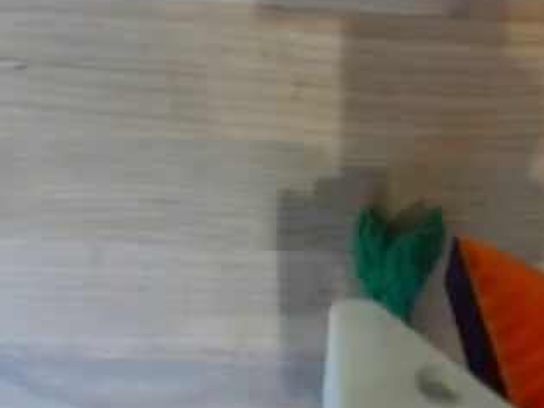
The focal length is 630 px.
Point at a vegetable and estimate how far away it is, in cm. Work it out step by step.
Pixel: (394, 258)
Endpoints: (354, 266), (434, 266)
Apparent span = 434 − 354 = 80 px
Physical span ≈ 3.0 cm
Distance from the camera = focal length × physical span / apparent span = 630 × 3.0 / 80 = 23.6 cm
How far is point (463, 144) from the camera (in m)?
0.241
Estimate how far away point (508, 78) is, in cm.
23.3
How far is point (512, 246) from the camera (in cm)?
25.6
